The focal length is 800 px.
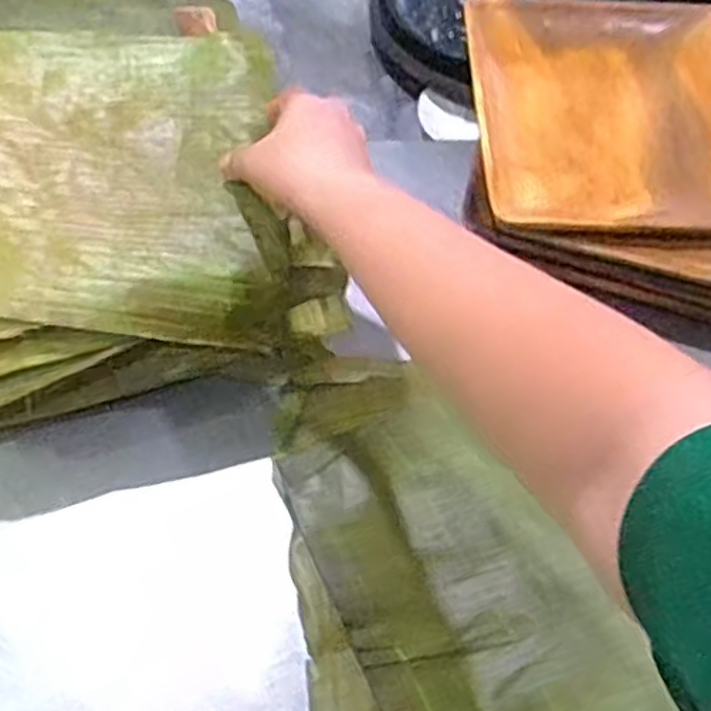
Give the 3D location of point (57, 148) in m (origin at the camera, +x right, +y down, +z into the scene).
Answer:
(-0.215, -0.148, 0.580)

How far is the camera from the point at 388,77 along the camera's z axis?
3.177ft

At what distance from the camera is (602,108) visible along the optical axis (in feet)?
2.395

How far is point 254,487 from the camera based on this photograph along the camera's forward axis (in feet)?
1.912

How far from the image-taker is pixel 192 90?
24.14 inches

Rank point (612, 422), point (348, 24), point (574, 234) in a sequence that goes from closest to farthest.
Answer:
point (612, 422) < point (574, 234) < point (348, 24)

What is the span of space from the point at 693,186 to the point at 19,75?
544 mm

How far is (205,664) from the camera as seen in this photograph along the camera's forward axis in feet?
1.666

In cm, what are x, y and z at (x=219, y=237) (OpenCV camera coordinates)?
(-9.2, -7.8, 54.2)

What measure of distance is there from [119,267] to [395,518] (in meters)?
0.248

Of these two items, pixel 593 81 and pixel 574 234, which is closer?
pixel 574 234

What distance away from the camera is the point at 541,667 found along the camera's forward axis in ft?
1.653

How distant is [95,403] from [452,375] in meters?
0.320

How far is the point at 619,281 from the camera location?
0.671 m

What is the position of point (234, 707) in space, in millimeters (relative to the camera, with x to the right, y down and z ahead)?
(-77, 224, 494)

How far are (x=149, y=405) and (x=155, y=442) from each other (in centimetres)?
2.9

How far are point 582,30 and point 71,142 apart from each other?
0.487 m

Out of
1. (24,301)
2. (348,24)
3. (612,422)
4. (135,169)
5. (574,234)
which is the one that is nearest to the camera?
(612,422)

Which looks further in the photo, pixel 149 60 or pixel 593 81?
pixel 593 81

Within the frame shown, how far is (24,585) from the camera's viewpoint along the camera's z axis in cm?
53.1

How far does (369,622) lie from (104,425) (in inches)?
9.80

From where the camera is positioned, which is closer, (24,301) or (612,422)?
(612,422)

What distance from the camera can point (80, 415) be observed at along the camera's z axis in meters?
0.596
